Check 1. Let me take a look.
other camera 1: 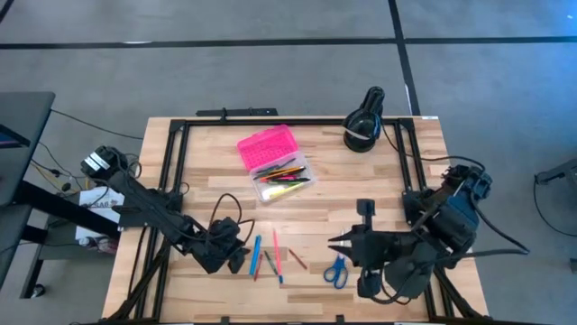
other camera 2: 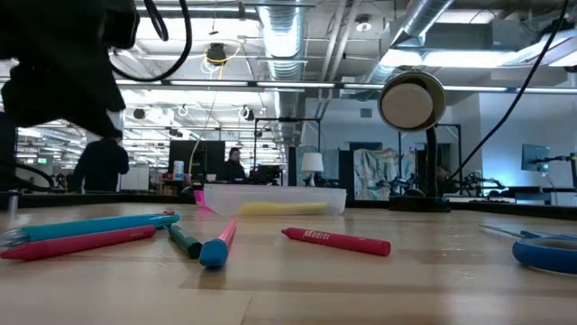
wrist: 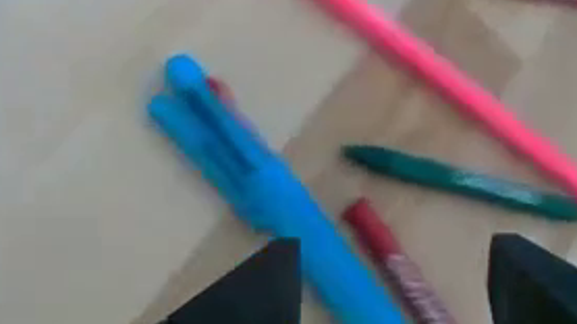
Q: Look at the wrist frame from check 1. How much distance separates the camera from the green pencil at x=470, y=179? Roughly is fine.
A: 21 centimetres.
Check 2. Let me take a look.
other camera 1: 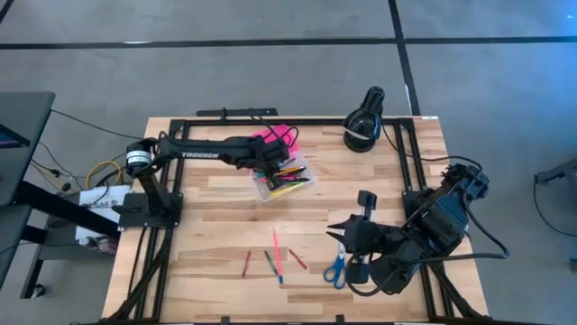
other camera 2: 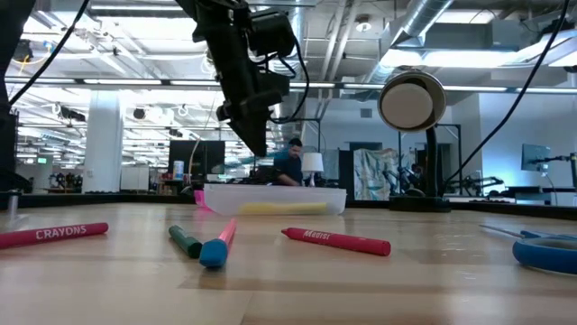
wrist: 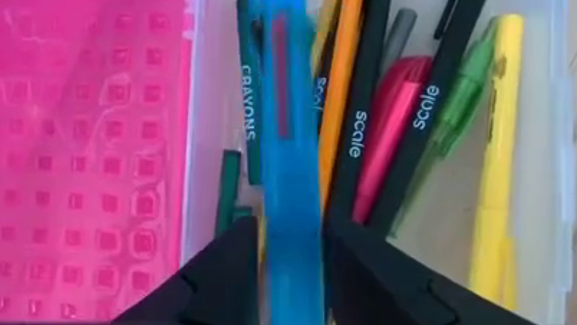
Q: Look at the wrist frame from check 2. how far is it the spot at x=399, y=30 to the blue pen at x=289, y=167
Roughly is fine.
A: 11 centimetres.
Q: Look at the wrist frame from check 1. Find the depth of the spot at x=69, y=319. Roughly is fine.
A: 17 centimetres.
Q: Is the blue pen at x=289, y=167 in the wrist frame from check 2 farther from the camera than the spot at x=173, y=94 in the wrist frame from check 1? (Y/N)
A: N.
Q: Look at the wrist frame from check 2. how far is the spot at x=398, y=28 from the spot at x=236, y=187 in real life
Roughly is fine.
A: 9 centimetres.
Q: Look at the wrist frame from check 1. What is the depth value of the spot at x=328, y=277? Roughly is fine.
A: 18 centimetres.
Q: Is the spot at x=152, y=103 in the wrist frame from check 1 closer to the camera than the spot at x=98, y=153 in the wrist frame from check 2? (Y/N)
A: Y.
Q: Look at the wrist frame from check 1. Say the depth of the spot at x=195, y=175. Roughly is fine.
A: 18 centimetres.
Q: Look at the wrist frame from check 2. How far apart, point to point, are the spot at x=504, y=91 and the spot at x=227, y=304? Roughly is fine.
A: 16 centimetres.
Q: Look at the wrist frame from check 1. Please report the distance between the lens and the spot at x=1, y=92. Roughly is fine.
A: 17 centimetres.
